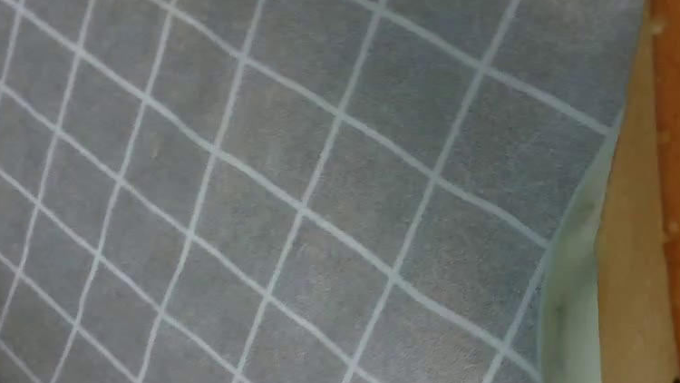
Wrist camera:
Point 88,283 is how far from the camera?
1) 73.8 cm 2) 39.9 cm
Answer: 2
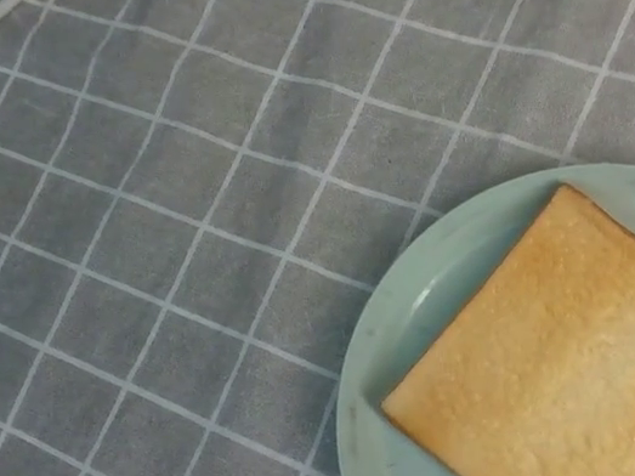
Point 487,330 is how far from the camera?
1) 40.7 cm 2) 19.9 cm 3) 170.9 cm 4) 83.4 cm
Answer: 1
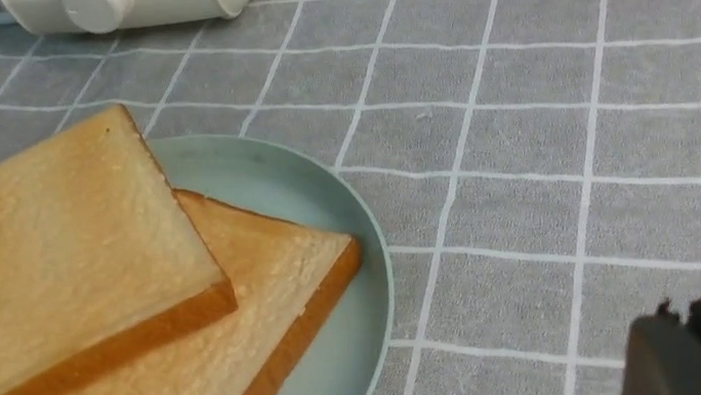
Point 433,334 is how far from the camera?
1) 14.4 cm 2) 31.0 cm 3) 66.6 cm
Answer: 2
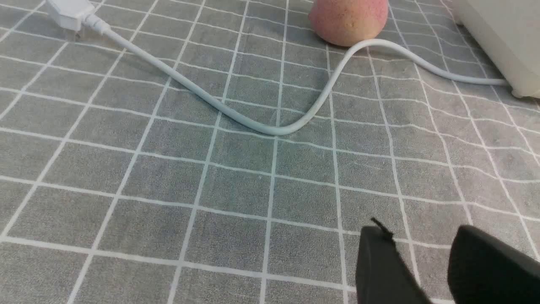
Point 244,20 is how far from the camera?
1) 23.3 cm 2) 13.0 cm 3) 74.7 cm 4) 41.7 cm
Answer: 4
